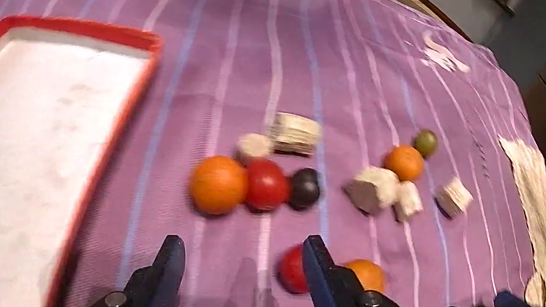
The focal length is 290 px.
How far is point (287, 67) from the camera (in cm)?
27.1
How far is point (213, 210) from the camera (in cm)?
17.4
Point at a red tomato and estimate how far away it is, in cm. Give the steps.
Position in the image: (267, 181)
Edges: (266, 210), (269, 160)
Size in the image = sqrt((269 - 266)**2 + (210 - 160)**2) = 50 px
Actual size ~ 3.2 cm
Distance = focal length * actual size / size in the image = 290 * 3.2 / 50 = 18.6 cm
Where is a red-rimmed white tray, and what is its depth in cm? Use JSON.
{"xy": [26, 181], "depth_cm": 16.6}
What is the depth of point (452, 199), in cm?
21.8
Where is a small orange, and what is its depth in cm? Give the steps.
Position in the image: (220, 179)
Edges: (189, 185), (247, 185)
Size in the image = 247 - 189 = 58 px
Actual size ~ 3.5 cm
Distance = focal length * actual size / size in the image = 290 * 3.5 / 58 = 17.5 cm
